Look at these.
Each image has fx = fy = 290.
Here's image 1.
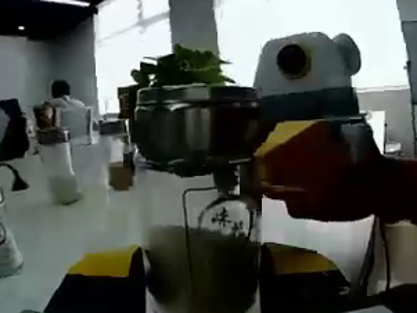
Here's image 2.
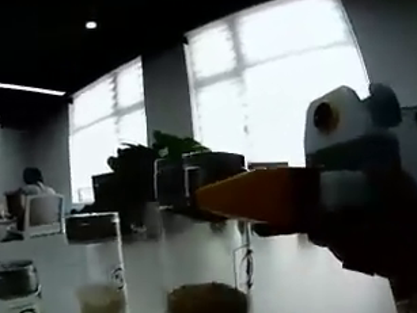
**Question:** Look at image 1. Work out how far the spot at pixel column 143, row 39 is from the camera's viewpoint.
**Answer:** around 3.38 m

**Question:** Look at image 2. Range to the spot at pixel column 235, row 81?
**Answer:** around 2.70 m

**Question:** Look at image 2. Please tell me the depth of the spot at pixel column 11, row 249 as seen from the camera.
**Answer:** around 0.69 m

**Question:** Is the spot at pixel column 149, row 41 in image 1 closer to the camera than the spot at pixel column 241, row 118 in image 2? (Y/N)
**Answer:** N

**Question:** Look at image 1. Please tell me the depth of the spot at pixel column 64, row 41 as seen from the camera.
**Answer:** around 4.54 m

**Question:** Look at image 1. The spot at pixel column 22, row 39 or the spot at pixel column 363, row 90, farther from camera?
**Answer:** the spot at pixel column 22, row 39

